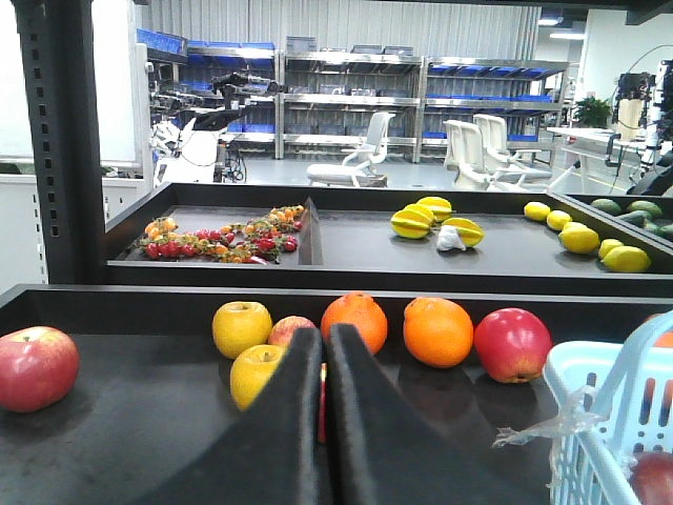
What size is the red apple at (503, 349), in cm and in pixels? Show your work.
Real size ≈ 9.2 cm
Opposite edges: (480, 361), (547, 328)
Size in pixels = √((547 − 480)² + (361 − 328)²) = 75 px
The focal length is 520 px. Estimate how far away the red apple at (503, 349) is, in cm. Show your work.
Distance from the camera = focal length × real size ÷ size in pixels = 520 × 9.2 ÷ 75 = 63.8 cm
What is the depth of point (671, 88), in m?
2.516
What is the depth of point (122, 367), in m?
0.673
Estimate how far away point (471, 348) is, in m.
0.758
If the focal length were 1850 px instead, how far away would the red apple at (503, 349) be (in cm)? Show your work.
Distance from the camera = focal length × real size ÷ size in pixels = 1850 × 9.2 ÷ 75 = 226.9 cm
